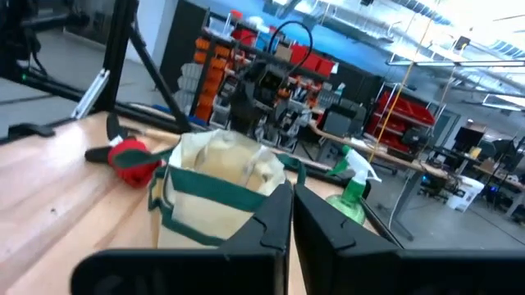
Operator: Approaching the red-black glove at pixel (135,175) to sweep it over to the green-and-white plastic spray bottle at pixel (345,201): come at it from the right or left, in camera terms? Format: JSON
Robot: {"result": "left"}
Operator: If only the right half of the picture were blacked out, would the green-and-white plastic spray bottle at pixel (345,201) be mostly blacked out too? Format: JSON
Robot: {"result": "yes"}
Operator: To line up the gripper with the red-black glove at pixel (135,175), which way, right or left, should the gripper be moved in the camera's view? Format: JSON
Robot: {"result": "left"}
